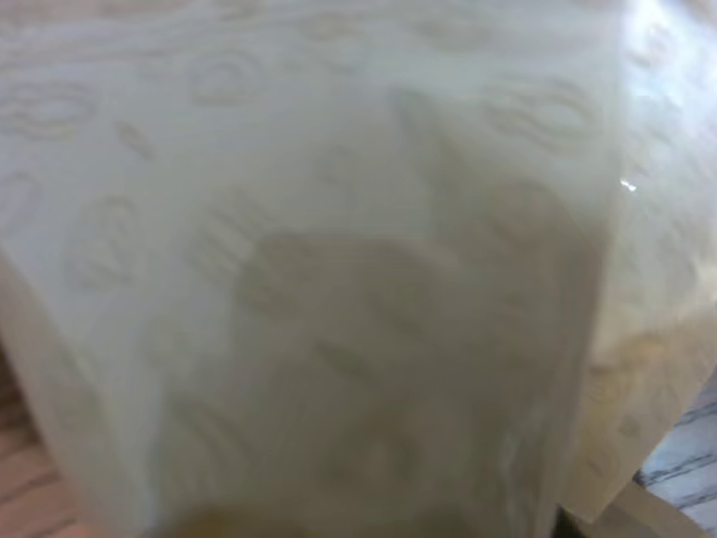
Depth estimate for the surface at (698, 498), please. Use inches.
Its depth is about 4.1 in.
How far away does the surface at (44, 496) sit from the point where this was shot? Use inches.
Somewhere near 4.1 in.
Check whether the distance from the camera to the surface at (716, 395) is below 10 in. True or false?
true
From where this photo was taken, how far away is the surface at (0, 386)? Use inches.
I'd say 3.8 in.
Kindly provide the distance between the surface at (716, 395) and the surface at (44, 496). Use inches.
It comes to 5.6 in.
